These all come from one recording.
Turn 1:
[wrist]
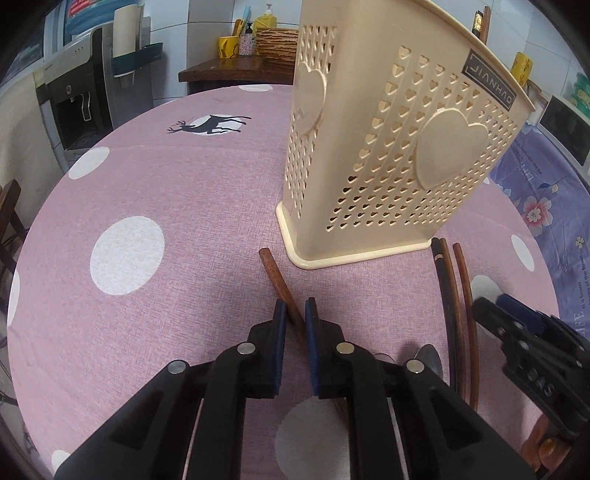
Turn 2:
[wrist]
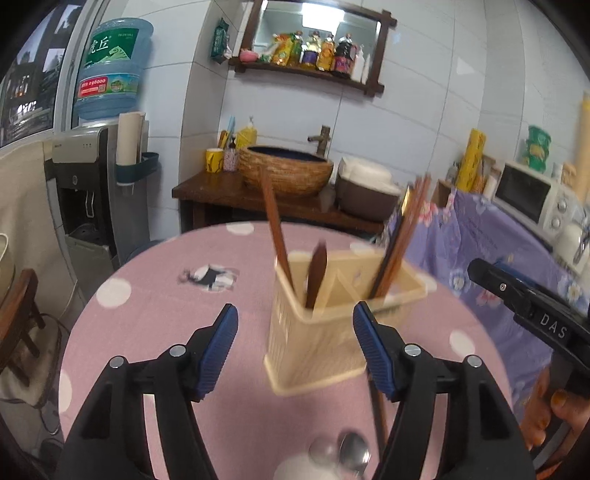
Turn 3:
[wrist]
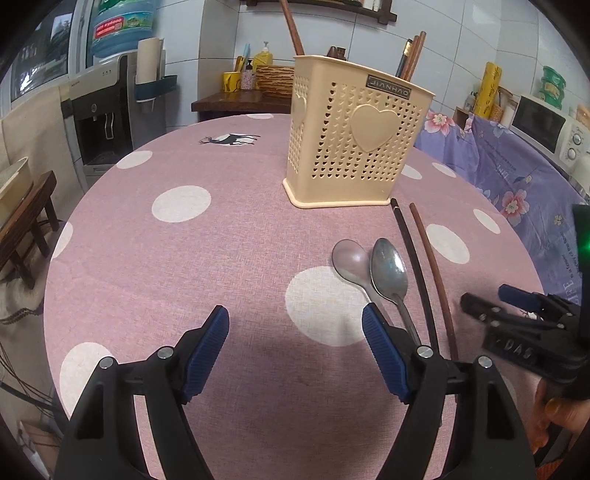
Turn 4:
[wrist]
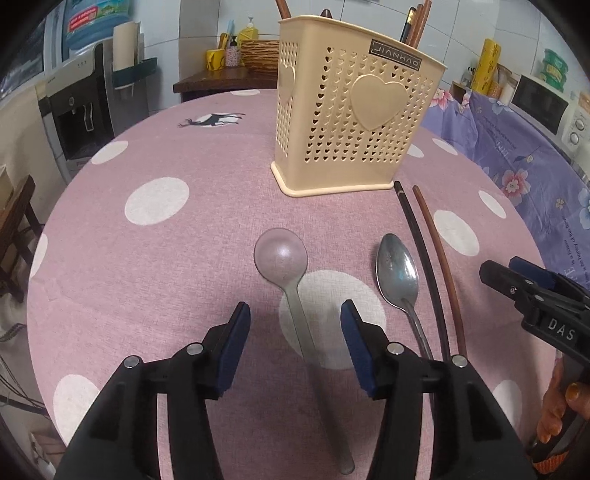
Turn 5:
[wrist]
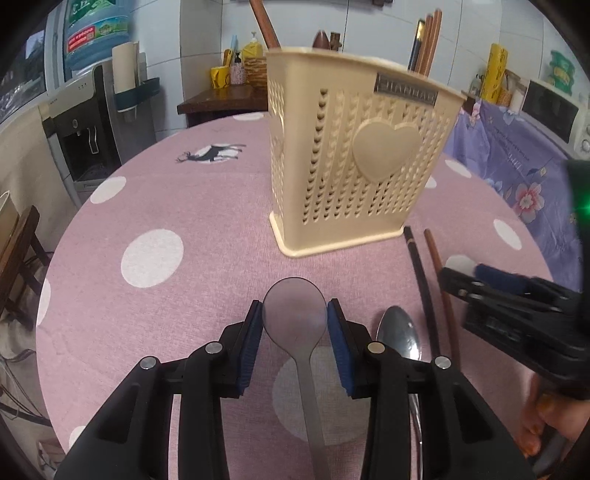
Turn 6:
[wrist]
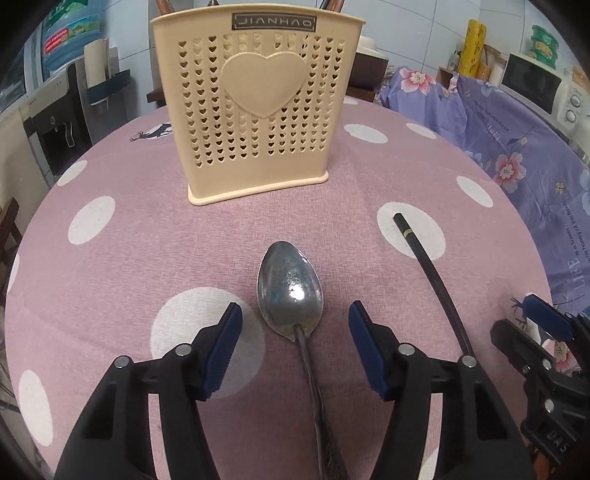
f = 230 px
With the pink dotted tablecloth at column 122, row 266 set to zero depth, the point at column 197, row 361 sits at -6.6 centimetres.
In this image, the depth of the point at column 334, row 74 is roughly 12.4 centimetres.
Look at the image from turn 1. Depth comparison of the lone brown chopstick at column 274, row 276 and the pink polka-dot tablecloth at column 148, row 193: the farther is the pink polka-dot tablecloth.
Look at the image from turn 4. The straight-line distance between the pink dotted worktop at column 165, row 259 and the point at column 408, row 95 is 23.4 centimetres.
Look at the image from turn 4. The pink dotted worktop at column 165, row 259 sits 14.6 centimetres from the camera.
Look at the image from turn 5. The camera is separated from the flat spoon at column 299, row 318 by 12.2 centimetres.
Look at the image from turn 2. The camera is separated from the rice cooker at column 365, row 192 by 69.5 centimetres.
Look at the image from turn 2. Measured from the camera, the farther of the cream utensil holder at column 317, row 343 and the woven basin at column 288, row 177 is the woven basin.
